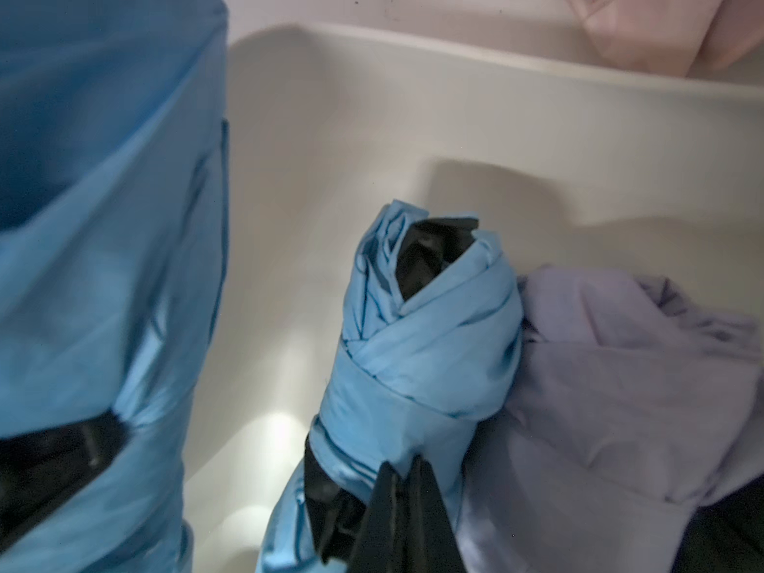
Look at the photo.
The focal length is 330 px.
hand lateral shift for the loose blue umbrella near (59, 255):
Left by 2.3 inches
